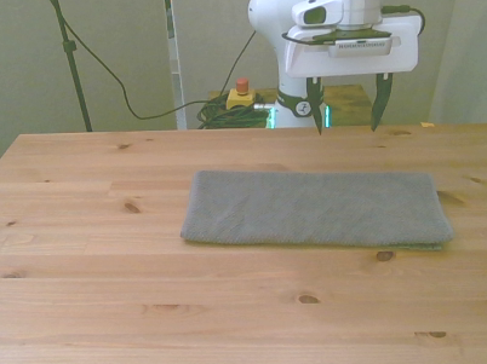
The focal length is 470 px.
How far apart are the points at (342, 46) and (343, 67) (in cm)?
3.1
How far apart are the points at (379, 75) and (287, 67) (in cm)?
14.3
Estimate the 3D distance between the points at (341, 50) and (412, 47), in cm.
10.4
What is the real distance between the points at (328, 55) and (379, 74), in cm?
8.8
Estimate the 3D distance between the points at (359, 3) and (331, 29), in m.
0.053
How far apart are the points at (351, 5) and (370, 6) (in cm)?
2.6
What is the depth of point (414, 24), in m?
0.682
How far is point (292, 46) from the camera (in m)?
0.692
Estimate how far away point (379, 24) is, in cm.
68.1
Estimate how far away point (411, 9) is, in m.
0.682
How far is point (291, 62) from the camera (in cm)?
70.6
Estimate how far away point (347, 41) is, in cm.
69.5
